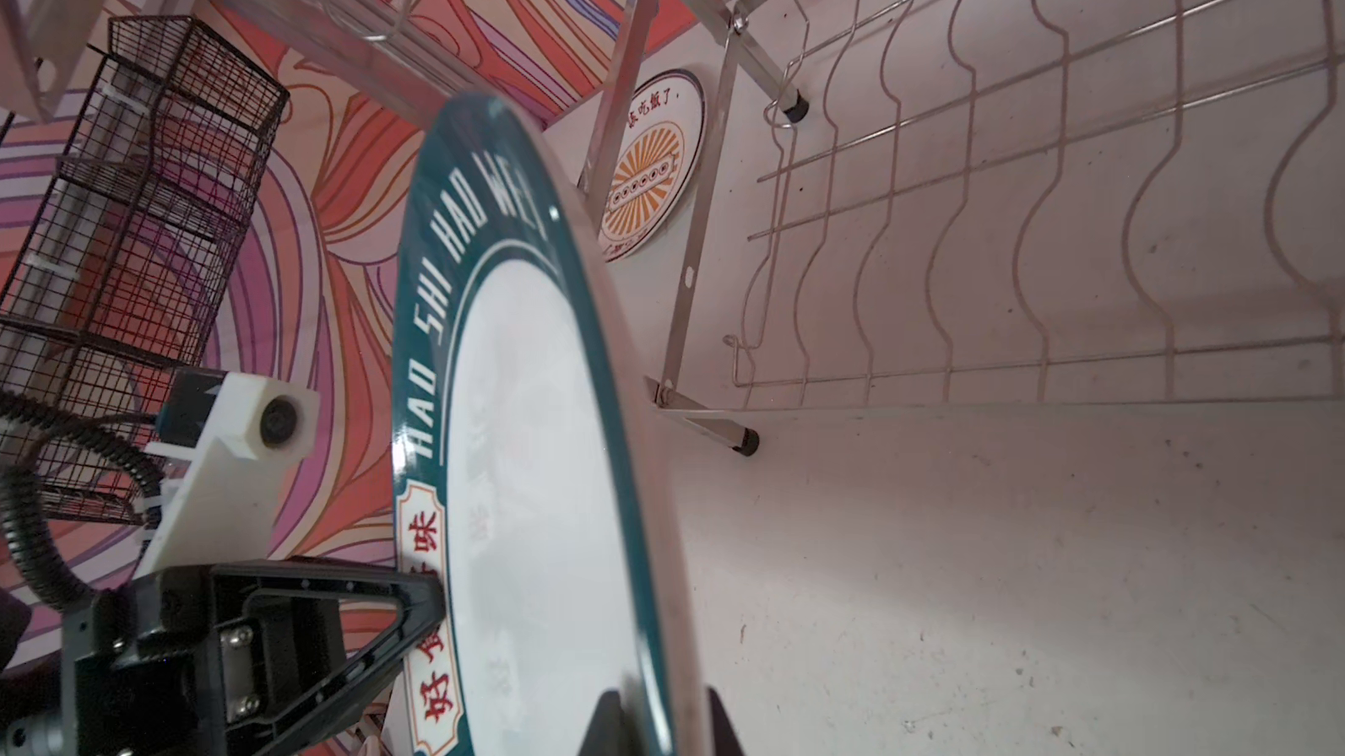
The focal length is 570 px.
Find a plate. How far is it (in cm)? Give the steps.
Position in the image: (663, 132)
Opposite edges: (635, 249), (678, 69)
Span in pixels = √((678 − 635)² + (249 − 69)²) = 185 px
Real span ≈ 16.3 cm
Depth = focal length × real span ÷ span in pixels = 570 × 16.3 ÷ 185 = 50.2 cm
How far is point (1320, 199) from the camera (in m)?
0.199
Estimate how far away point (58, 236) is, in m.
0.484
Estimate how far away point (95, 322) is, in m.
0.506
